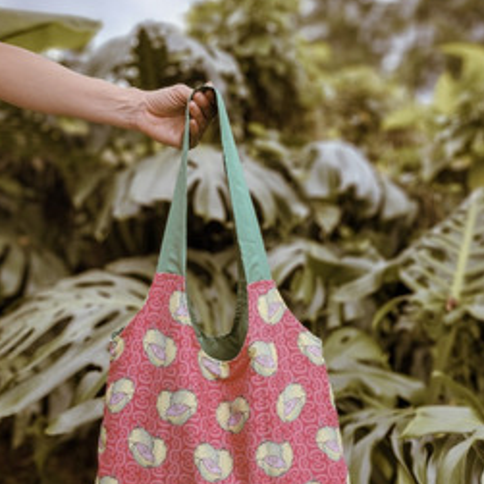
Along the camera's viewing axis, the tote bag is 0.986m out.
